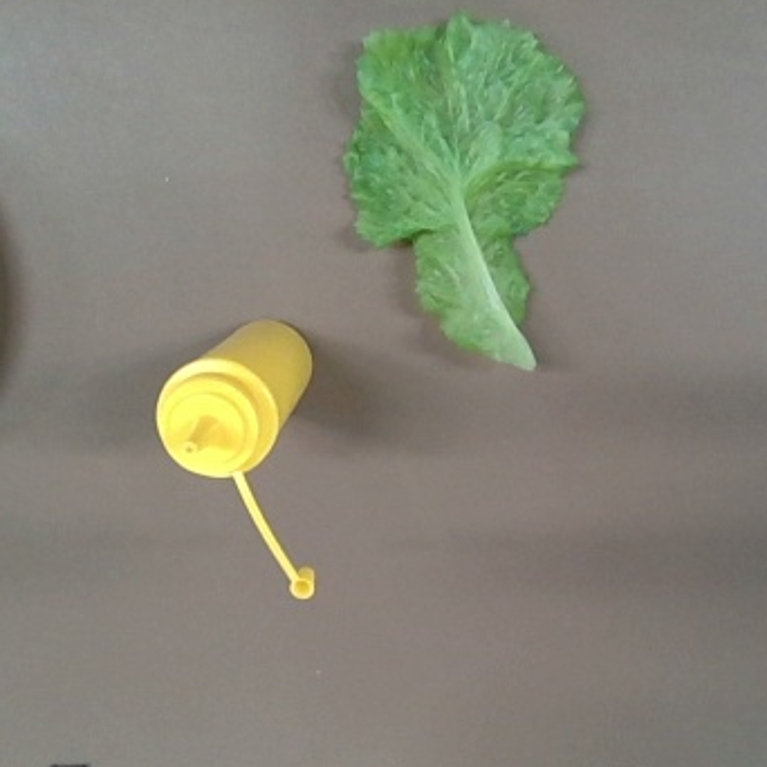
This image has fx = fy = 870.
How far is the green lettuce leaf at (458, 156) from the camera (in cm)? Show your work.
Physical size ≈ 13.9 cm
Edges: (426, 310), (486, 23)
Size in the image = √((486 − 426)² + (310 − 23)²) = 293 px
Distance from the camera = focal length × physical size / size in the image = 870 × 13.9 / 293 = 41.3 cm
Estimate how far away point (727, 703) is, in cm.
53.3
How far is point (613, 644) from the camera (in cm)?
52.2
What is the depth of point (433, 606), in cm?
51.5
